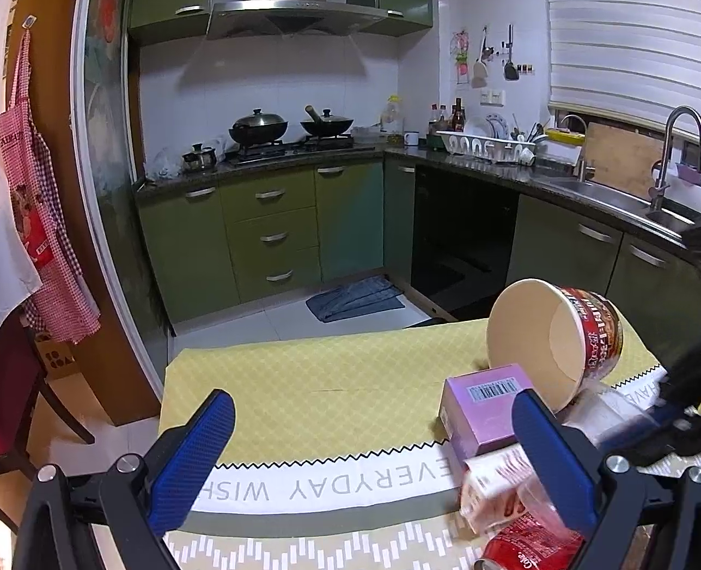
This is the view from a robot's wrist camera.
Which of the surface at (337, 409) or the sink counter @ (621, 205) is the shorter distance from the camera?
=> surface at (337, 409)
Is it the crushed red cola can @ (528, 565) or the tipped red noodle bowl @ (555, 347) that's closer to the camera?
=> crushed red cola can
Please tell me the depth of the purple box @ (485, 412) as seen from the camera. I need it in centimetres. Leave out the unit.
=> 23.8
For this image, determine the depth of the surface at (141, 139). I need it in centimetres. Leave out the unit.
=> 151.9
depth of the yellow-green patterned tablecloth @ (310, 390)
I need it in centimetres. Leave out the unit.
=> 32.9
